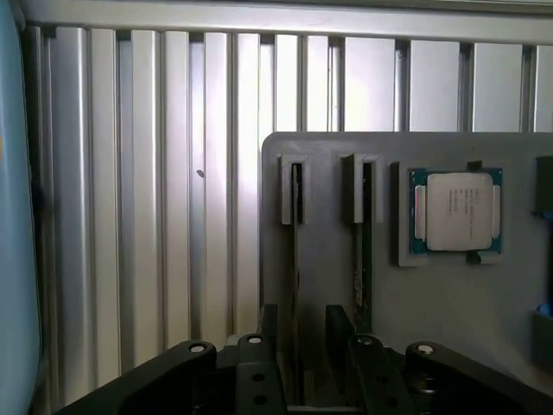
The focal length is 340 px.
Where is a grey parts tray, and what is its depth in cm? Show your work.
Location: (473, 309)
Endpoints: (262, 264), (546, 264)
Apparent span = 546 − 262 = 284 px
Real span ≈ 17.1 cm
Depth = focal length × real span ÷ apparent span = 340 × 17.1 ÷ 284 = 20.5 cm
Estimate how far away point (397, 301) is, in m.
0.197
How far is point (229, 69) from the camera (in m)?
0.196
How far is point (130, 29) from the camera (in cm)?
19.1
